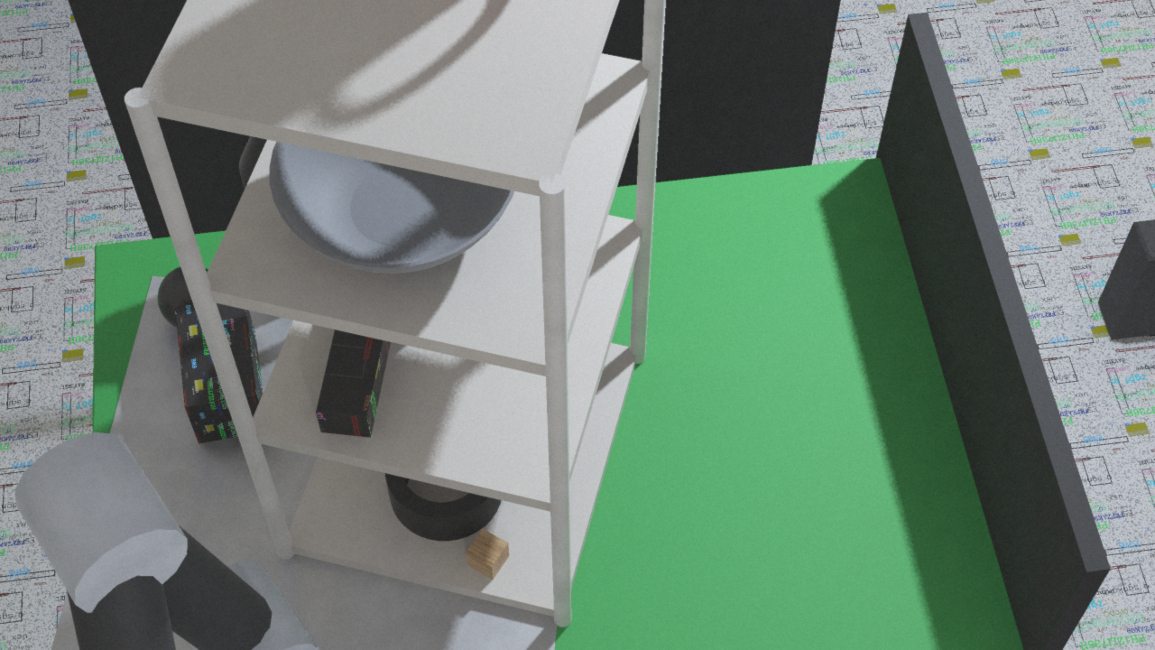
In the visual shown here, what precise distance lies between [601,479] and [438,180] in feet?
1.50

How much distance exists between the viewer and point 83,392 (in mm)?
2695

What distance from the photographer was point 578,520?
1.66 metres

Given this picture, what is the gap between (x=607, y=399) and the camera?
1731 mm

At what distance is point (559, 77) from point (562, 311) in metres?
0.16

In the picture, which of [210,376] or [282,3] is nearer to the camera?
[282,3]

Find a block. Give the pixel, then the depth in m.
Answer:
(487, 553), 1.611 m

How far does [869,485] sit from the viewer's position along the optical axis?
169.8 cm

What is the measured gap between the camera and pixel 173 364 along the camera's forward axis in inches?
69.80

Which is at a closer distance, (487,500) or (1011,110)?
(487,500)

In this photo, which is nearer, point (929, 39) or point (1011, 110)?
point (929, 39)

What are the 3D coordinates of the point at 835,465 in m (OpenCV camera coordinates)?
(0.250, 0.136, 1.710)

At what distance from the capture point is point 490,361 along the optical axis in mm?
1266

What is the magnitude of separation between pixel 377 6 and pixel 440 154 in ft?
0.43

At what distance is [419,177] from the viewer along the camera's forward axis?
1336 millimetres

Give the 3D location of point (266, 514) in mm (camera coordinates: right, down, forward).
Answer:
(-279, 169, 1579)

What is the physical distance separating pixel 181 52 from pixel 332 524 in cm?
64.4

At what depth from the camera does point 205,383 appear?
167.7cm
